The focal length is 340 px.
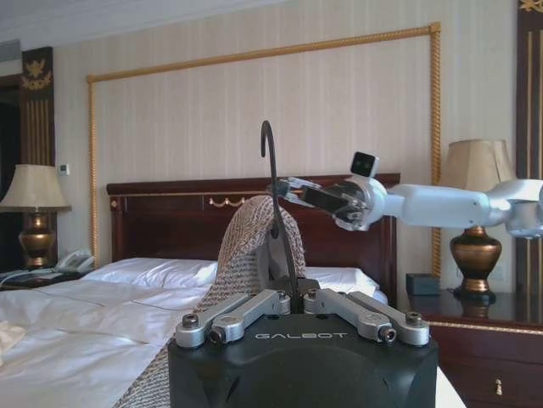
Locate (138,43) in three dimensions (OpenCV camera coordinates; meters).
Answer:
(-0.956, -1.168, 2.355)

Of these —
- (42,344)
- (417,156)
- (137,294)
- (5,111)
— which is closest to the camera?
(42,344)

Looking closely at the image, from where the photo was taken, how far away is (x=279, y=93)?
2.070m

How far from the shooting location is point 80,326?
117.3 cm

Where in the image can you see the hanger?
(273, 173)

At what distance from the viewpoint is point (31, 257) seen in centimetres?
233.6

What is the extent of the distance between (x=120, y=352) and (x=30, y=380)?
21.3cm

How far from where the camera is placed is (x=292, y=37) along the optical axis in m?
2.036

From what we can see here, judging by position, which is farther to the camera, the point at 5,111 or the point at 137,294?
the point at 5,111

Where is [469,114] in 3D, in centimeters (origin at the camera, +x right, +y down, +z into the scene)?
(104.4, -50.0, 176.5)

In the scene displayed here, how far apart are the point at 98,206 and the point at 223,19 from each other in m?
1.590

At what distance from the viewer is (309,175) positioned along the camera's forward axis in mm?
2022

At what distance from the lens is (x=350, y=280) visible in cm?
159.5

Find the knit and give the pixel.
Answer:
(247,246)

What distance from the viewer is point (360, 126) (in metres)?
1.935

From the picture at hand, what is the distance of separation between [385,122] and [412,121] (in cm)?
14.4

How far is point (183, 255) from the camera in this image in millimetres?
2228

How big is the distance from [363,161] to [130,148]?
2.176 meters

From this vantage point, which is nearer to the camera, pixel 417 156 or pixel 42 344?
pixel 42 344
